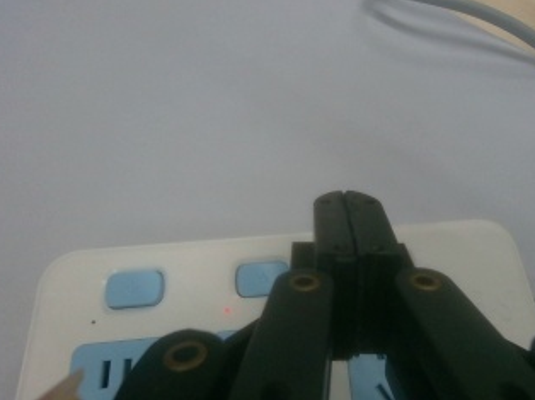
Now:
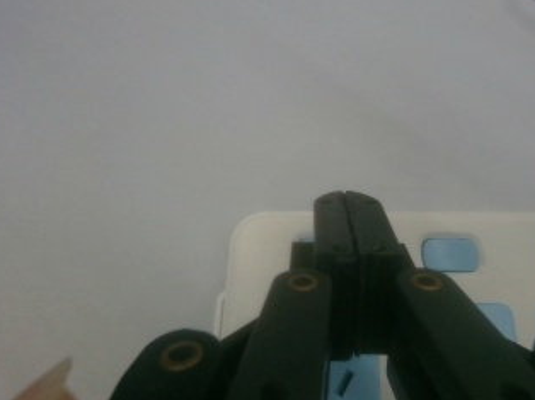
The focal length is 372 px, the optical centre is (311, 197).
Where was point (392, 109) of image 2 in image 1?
[246, 130]
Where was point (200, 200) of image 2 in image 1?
[34, 240]
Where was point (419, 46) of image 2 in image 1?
[276, 65]
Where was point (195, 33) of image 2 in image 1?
[39, 59]
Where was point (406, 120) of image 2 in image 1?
[259, 140]
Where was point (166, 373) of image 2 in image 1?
on the gripper
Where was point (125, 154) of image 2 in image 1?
out of view
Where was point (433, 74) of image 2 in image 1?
[288, 92]
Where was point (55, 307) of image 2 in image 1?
out of view
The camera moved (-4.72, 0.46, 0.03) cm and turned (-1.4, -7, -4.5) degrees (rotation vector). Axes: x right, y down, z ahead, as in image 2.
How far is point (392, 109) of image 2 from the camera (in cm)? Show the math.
In image 1: (246, 130)
Lens distortion: small
Corrected for the turn = (246, 130) rotated by (1.4, 7, 4.5) degrees = (298, 118)
Disparity in x = 298 - 392 = -94 px
Pixels from centre = 298 - 311 = -13 px
Depth = (focal length × move right - pixels from centre × move ahead) / disparity = (372 × (-4.72) - (-13) × 0.03) / (-94) = (-1755.84 - (-0.39)) / (-94) = -1755.45 / (-94) = 18.7 cm
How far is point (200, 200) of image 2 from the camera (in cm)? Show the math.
In image 1: (34, 240)
Lens distortion: small
Corrected for the turn = (34, 240) rotated by (1.4, 7, 4.5) degrees = (98, 209)
Disparity in x = 98 - 200 = -102 px
Pixels from centre = 98 - 311 = -213 px
Depth = (focal length × move right - pixels from centre × move ahead) / disparity = (372 × (-4.72) - (-213) × 0.03) / (-102) = (-1755.84 - (-6.39)) / (-102) = -1749.45 / (-102) = 17.2 cm
